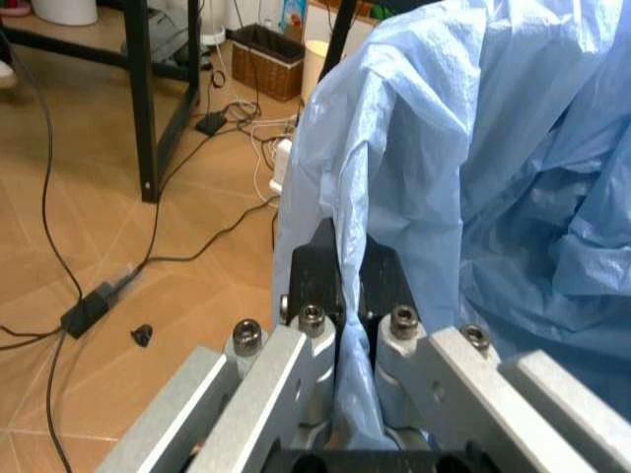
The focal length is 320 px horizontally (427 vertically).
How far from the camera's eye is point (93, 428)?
69.0 cm

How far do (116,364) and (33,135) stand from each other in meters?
0.950

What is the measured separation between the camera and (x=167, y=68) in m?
1.640

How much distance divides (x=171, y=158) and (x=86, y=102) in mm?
523

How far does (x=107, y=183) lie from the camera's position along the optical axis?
1.172 metres

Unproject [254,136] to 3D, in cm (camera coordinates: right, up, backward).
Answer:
(-29.8, 39.4, -162.4)

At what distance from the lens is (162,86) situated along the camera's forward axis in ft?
5.715

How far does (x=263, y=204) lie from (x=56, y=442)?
0.836 m

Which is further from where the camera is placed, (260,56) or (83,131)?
(260,56)

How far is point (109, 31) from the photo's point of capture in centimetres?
207.0

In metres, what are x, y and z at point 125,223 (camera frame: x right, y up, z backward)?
(-0.635, 0.041, -1.073)

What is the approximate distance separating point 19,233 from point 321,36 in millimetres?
1899

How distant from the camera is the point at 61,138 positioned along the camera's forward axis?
1.281 meters

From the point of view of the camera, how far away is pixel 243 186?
1.343 meters

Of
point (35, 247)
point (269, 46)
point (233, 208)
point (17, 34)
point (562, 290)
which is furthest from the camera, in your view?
point (269, 46)

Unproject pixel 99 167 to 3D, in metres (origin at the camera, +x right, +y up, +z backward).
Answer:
(-0.829, 0.210, -1.224)

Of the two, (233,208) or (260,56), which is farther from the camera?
(260,56)

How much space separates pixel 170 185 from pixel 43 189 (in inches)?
15.16

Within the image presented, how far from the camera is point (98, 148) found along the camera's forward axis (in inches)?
50.82

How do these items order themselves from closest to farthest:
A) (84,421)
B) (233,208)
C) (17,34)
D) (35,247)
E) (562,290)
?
(562,290) → (84,421) → (35,247) → (233,208) → (17,34)

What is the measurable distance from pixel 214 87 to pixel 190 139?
1.677 feet

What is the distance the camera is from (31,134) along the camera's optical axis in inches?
49.24
